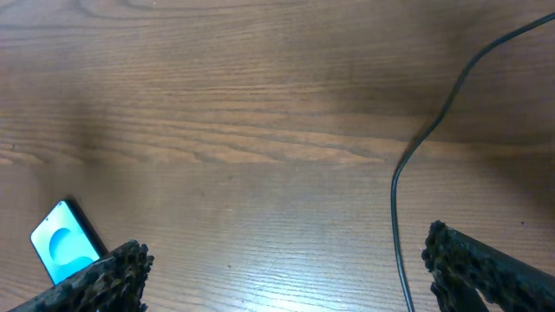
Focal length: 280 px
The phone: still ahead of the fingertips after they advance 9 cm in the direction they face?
yep
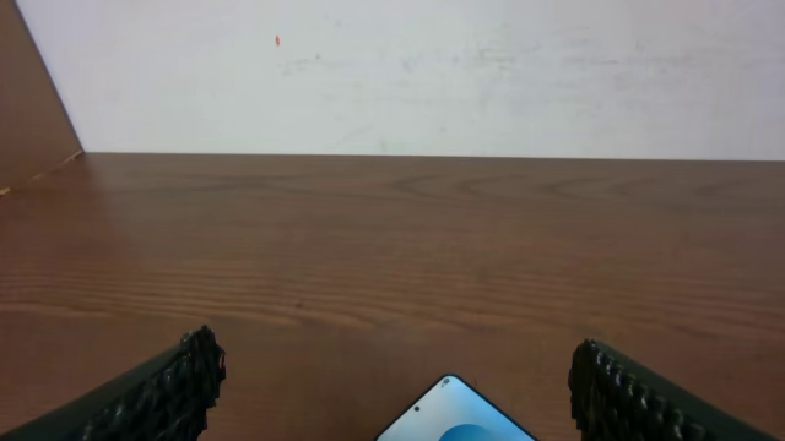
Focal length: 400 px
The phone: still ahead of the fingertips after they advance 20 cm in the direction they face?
nope
